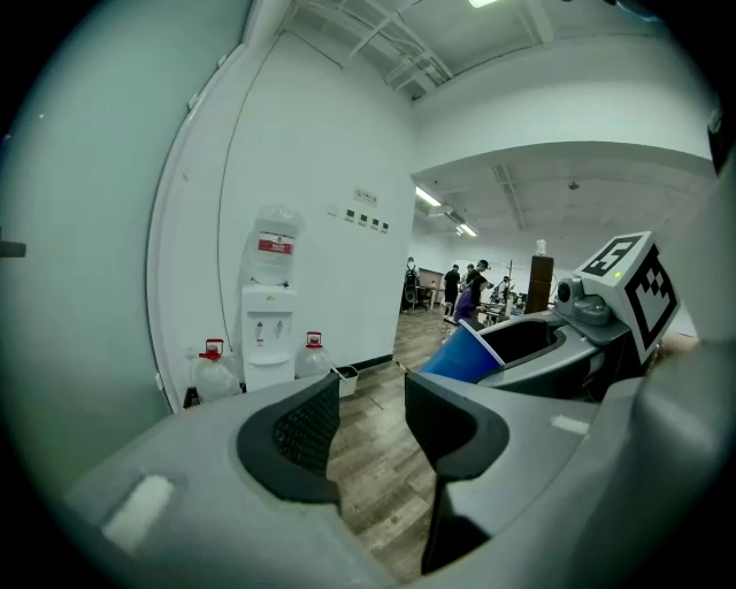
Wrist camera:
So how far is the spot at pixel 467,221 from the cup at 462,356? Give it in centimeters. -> 593.5 centimeters
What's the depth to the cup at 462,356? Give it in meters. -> 0.118 meters
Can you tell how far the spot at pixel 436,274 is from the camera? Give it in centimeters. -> 511.7 centimeters
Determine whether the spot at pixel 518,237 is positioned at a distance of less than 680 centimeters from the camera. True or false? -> true
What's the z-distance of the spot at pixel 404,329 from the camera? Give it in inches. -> 129.0 inches
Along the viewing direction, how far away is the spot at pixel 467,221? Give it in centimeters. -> 476.8 centimeters
